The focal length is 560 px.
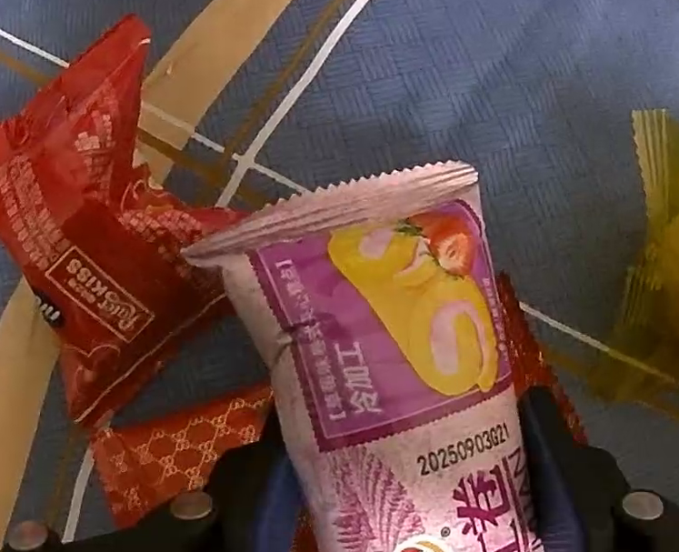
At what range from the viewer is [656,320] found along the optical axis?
11.5 cm

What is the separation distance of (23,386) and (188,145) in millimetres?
84

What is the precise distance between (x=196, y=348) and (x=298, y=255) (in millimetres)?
61

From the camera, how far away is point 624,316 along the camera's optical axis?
0.123m

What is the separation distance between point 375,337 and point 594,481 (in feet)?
0.141

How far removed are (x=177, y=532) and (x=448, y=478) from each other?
1.74 inches

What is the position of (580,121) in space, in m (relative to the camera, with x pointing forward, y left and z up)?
(0.146, -0.069, 0.045)

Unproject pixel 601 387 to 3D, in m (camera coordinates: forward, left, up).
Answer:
(0.132, -0.067, -0.030)

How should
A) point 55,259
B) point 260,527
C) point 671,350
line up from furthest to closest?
point 671,350, point 55,259, point 260,527

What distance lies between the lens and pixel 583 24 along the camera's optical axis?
153mm

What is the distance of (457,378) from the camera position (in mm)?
89

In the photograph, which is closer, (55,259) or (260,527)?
(260,527)

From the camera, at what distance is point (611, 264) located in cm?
13.8

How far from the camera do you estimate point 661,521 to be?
6.6cm

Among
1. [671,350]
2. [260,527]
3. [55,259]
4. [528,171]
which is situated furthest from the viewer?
[528,171]

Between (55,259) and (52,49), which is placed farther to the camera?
(52,49)

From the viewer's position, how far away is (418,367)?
8.7cm

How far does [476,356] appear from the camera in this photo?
0.296ft

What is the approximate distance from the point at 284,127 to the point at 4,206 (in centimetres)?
7.9

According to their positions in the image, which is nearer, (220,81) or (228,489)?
(228,489)

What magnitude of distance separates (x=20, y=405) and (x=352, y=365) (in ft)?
0.359

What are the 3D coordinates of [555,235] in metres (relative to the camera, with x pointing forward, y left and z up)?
(0.140, -0.057, 0.011)

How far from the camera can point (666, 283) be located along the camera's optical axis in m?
0.109
